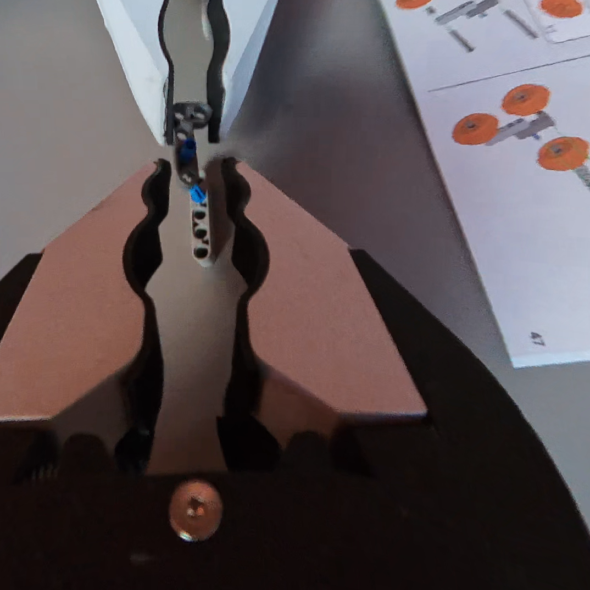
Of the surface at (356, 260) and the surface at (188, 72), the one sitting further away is the surface at (188, 72).
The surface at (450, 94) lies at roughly seven inches from the camera.
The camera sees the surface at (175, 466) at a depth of six inches.
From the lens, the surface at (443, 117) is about seven inches away.
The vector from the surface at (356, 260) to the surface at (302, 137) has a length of four inches.
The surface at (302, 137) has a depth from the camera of seven inches.
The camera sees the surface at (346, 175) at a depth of seven inches.
